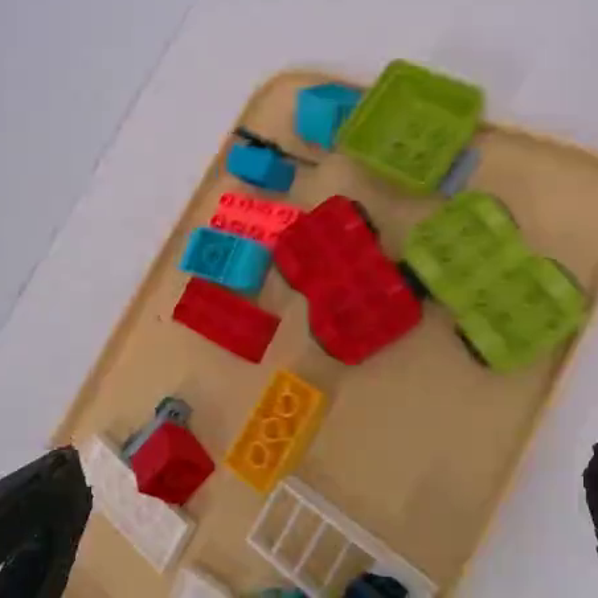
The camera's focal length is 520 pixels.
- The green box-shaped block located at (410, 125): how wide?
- The breadth of the green box-shaped block located at (410, 125) is about 6.6 cm.
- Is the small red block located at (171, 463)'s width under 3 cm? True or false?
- false
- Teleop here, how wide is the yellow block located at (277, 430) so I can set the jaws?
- To grasp the yellow block located at (277, 430), the gripper must open about 3.6 cm.
